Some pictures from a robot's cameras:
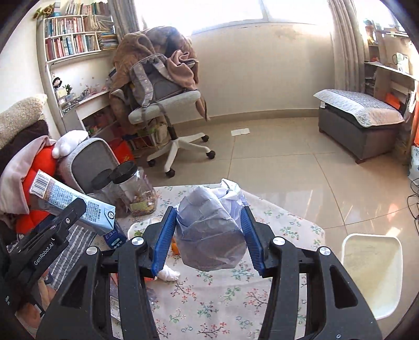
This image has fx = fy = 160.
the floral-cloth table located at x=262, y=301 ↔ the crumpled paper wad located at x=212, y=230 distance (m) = 0.237
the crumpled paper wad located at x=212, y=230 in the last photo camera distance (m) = 0.106
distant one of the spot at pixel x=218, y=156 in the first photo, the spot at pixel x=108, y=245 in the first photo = spot at pixel x=218, y=156 in the first photo
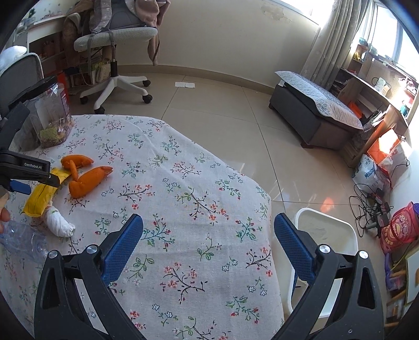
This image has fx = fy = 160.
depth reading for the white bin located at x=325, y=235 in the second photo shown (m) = 0.308
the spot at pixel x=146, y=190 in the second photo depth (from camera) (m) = 0.240
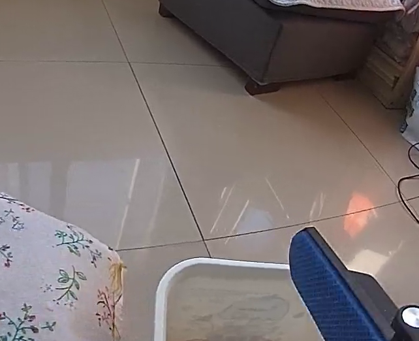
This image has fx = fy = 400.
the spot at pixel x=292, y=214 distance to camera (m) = 0.790
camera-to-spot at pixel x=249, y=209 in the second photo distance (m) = 0.245
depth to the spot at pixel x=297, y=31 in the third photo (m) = 0.974
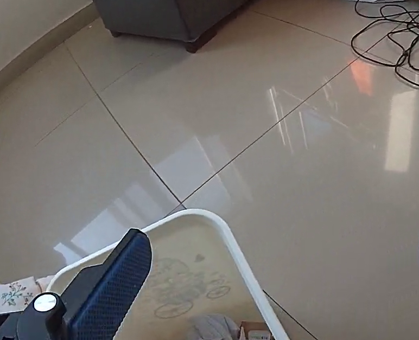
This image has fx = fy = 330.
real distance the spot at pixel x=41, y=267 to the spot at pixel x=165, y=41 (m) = 0.796
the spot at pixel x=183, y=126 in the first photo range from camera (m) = 1.826
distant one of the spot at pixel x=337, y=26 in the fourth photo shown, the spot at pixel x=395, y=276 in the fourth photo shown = spot at pixel x=337, y=26 in the fourth photo shown
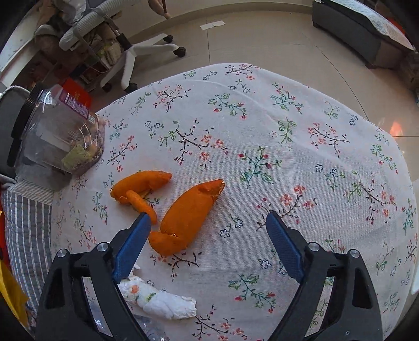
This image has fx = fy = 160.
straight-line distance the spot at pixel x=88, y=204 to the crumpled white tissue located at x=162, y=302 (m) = 0.177
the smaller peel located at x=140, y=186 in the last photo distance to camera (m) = 0.154
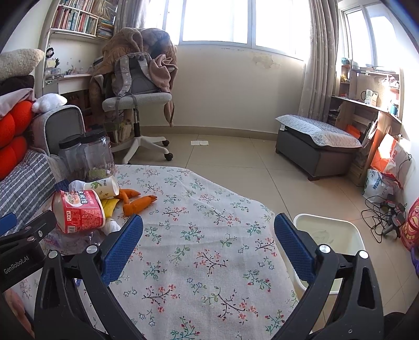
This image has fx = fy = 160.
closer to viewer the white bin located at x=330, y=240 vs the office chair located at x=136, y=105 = white bin
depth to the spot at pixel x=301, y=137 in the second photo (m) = 0.933
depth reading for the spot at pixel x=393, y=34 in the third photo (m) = 1.215
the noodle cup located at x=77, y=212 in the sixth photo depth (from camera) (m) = 0.206
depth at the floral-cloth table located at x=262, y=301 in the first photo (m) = 0.208
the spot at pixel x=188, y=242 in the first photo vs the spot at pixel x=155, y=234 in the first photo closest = spot at pixel x=155, y=234 in the first photo
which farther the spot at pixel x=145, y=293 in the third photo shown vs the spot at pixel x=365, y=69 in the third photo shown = spot at pixel x=365, y=69 in the third photo shown
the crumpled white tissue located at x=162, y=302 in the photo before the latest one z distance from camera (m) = 0.105
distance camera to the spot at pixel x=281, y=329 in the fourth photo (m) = 0.218
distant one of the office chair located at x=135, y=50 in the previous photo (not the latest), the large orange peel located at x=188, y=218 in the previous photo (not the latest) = office chair
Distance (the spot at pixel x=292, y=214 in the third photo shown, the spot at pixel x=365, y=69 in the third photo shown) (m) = 0.806
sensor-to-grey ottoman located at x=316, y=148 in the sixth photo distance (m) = 0.911
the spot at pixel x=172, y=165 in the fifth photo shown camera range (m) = 0.168
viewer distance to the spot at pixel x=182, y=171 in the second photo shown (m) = 0.289
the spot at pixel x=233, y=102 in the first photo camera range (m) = 1.576
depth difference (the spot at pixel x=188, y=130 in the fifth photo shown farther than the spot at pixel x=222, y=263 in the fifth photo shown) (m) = 0.051
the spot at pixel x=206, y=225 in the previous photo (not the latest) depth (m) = 0.140
